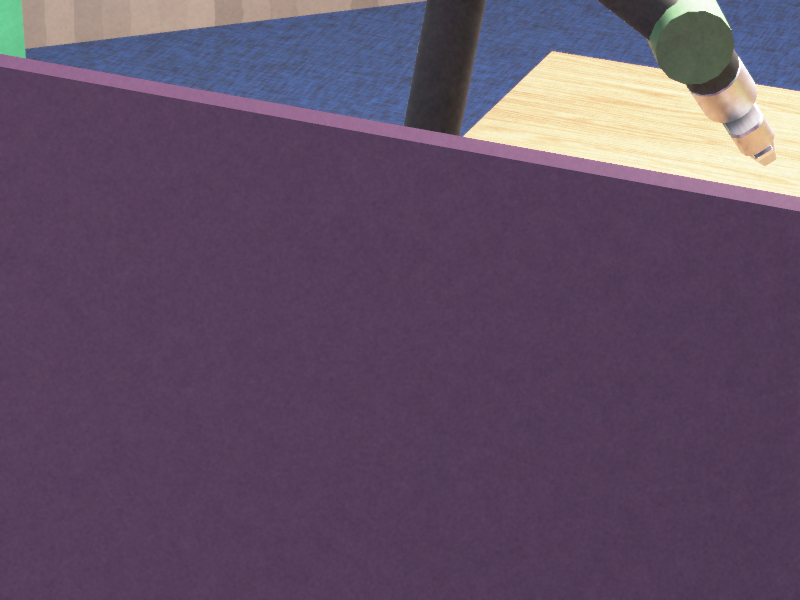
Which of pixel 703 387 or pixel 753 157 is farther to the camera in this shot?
pixel 753 157

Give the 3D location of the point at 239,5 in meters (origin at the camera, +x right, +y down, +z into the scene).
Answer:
(-0.348, -0.638, 5.500)

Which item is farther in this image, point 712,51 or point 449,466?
point 712,51

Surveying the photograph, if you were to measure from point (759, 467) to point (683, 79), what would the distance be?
3.141 ft

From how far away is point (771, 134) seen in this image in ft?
8.730

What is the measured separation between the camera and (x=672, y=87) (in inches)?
126.46

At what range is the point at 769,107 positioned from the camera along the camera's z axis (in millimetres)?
3155

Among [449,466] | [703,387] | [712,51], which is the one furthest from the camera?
[712,51]

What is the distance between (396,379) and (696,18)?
895 millimetres

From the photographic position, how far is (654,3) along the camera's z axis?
8.349 ft

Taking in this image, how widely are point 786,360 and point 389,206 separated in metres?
0.282

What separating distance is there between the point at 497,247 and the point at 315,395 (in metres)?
0.198

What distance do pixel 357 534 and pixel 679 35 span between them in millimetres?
884

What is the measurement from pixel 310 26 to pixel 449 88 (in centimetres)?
288.5

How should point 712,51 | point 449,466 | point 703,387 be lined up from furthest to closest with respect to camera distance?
1. point 712,51
2. point 449,466
3. point 703,387

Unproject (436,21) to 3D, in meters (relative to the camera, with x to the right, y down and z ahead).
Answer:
(0.038, -0.288, 2.622)

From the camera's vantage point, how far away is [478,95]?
5.161 metres

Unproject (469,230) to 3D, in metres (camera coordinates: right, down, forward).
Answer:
(0.046, -0.046, 1.670)

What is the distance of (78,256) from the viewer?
1819 millimetres

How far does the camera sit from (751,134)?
2.642 metres

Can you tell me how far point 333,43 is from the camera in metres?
5.413

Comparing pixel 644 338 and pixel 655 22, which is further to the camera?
pixel 655 22

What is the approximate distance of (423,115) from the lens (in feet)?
8.745
